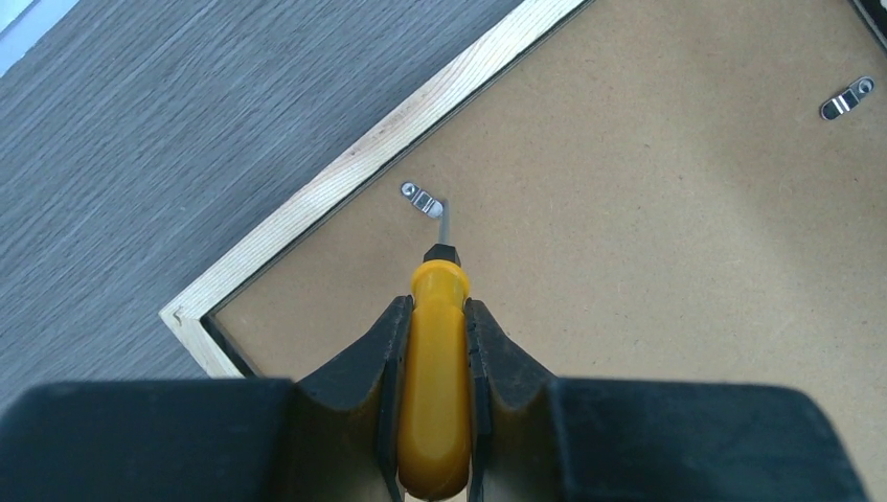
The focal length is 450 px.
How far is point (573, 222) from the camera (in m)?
0.20
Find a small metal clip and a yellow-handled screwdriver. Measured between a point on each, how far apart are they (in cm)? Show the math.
Small metal clip: pixel (423, 198), depth ≈ 20.5 cm
Yellow-handled screwdriver: pixel (437, 365), depth ≈ 9.1 cm
Difference in the image plane ≈ 4.8 cm
Depth difference = 20.5 - 9.1 = 11.4 cm
Distance = √(difference in the image plane² + depth difference²) = √(4.8² + 11.4²) = 12.4 cm
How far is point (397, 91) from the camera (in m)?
0.21
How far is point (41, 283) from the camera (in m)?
0.24
